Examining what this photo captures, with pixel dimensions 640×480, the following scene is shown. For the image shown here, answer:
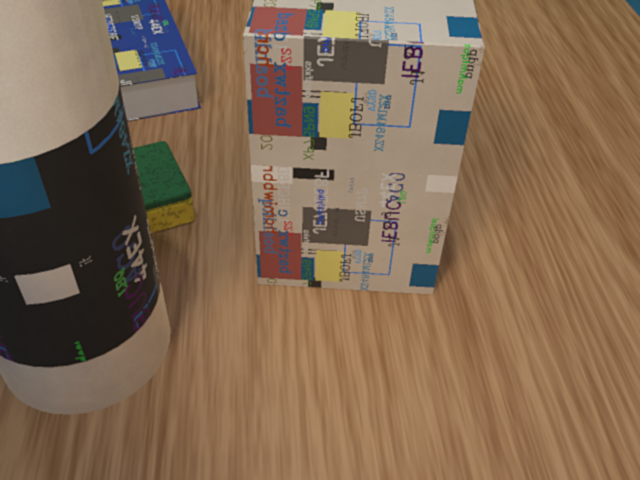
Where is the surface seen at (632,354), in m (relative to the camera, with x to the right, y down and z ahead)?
(0.169, 0.062, 0.373)

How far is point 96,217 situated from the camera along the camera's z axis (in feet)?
0.884

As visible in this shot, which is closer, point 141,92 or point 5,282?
point 5,282

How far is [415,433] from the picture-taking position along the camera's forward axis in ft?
1.104

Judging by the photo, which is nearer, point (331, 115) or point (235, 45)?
point (331, 115)

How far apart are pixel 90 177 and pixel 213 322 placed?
0.476 ft

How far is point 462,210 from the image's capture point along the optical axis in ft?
1.487

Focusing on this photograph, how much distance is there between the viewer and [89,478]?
1.037 ft

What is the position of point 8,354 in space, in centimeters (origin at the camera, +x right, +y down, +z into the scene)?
(-14.0, 5.1, 30.9)

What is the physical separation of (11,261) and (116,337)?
69 mm

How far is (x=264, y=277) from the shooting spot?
1.305 feet

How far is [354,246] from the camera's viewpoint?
1.232 ft

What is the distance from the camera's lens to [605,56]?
601 millimetres

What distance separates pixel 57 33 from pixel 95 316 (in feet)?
0.420

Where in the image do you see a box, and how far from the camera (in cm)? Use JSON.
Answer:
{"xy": [357, 137], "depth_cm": 32.5}

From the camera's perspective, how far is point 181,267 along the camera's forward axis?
41.1 cm

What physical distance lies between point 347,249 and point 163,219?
0.123 m

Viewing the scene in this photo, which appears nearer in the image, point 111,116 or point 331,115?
point 111,116
